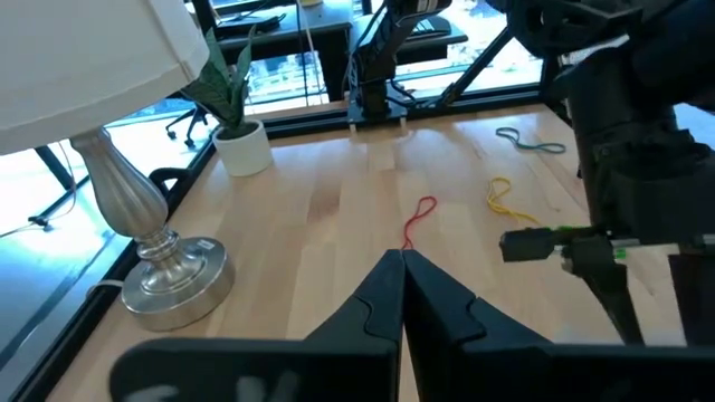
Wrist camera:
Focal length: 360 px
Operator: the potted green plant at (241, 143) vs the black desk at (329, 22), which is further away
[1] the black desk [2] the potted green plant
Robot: [1] the black desk
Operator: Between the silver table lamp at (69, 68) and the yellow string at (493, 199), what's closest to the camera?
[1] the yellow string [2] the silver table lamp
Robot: [2] the silver table lamp
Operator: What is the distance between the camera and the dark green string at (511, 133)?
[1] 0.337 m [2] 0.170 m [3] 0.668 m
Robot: [3] 0.668 m
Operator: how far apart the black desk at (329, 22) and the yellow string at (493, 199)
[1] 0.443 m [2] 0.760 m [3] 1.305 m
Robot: [2] 0.760 m
